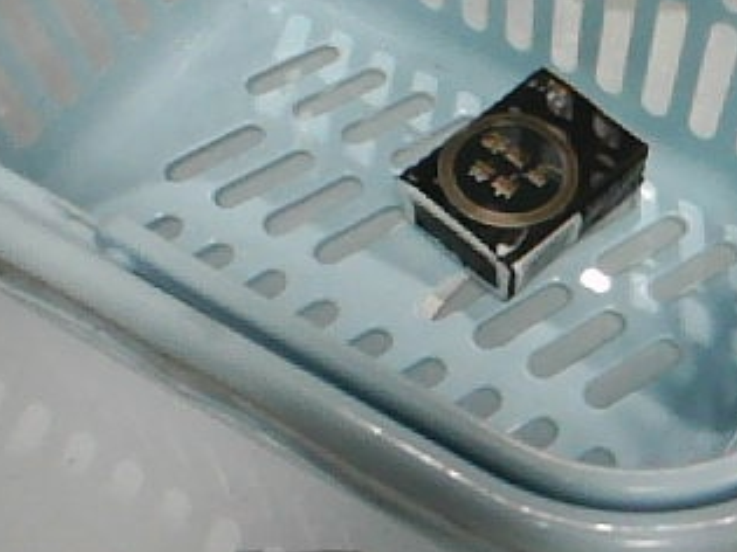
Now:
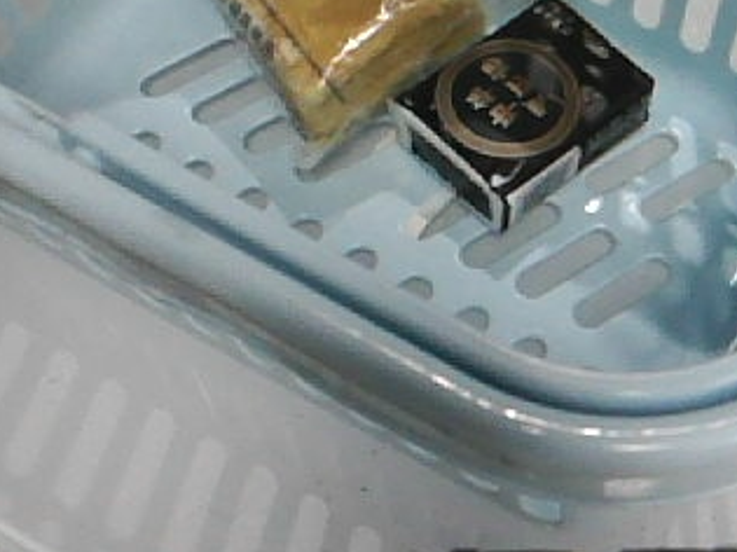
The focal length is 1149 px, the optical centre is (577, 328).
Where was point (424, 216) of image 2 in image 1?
[439, 297]
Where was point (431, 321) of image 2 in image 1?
[447, 415]
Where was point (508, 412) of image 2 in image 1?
[523, 508]
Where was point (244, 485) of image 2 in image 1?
out of view
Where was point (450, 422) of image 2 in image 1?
[466, 516]
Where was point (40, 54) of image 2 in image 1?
[68, 142]
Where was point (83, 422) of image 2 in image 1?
[100, 501]
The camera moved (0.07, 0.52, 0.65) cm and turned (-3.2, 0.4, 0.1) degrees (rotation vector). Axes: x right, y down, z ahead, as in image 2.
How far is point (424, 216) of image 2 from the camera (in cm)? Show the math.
In image 1: (439, 297)
Lens distortion: small
Corrected for the turn = (439, 297) rotated by (3.2, -0.4, -0.1) degrees = (430, 233)
Parallax in y = 233 - 216 = 17 px
Pixels from centre = 233 - 328 = -95 px
Depth = (focal length × move down - pixels from centre × move ahead) / parallax = (1149 × 0.52 - (-95) × 0.65) / 17 = (597.48 - (-61.75)) / 17 = 659.23 / 17 = 38.8 cm
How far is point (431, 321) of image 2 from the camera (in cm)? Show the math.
In image 1: (447, 415)
Lens distortion: small
Corrected for the turn = (447, 415) rotated by (3.2, -0.4, -0.1) degrees = (439, 351)
Parallax in y = 351 - 321 = 30 px
Pixels from centre = 351 - 328 = 23 px
Depth = (focal length × move down - pixels from centre × move ahead) / parallax = (1149 × 0.52 - 23 × 0.65) / 30 = (597.48 - 14.95) / 30 = 582.53 / 30 = 19.4 cm
